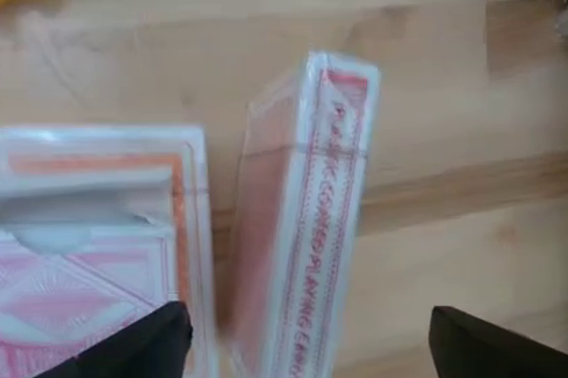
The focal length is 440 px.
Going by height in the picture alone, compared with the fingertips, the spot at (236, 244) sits higher.
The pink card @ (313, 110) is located 5.0 cm from the end effector's fingertips.
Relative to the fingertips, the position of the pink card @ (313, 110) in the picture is higher.
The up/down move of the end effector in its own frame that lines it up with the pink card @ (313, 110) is 4.9 cm up.
